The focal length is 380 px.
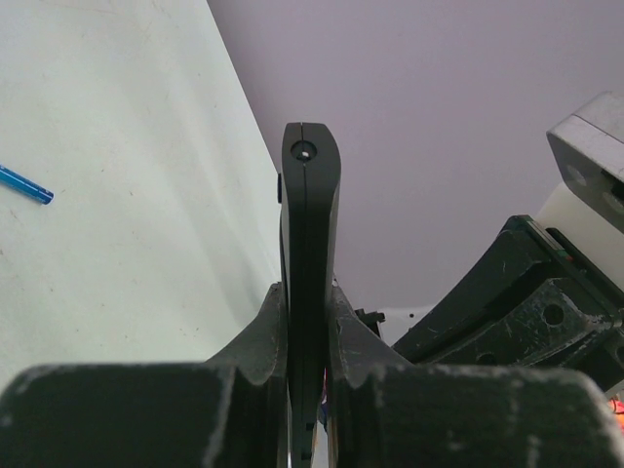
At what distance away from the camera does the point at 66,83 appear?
332 mm

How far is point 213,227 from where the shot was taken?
19.02 inches

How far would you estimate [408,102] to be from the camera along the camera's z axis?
0.694 m

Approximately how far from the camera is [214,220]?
48.9cm

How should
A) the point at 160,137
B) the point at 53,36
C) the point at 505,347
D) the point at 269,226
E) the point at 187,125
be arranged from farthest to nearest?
the point at 269,226, the point at 187,125, the point at 160,137, the point at 53,36, the point at 505,347

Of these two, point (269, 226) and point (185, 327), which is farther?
point (269, 226)

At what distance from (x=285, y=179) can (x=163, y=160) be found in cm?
38.8

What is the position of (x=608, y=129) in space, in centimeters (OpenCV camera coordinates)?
(9.9, -3.7, 12.7)

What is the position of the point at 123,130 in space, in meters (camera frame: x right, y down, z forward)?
(-0.194, -0.108, 0.381)

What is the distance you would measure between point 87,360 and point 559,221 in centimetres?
31.8

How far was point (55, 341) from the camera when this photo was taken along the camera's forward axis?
0.264m

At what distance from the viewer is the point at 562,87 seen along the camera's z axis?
2.058 feet

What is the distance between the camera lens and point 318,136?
0.309 feet

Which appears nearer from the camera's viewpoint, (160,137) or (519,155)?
(160,137)

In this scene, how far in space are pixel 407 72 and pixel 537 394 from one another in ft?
2.386

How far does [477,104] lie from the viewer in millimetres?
667

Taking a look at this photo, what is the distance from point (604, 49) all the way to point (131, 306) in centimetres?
76.1

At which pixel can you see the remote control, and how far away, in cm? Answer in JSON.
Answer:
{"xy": [310, 195], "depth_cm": 8.2}
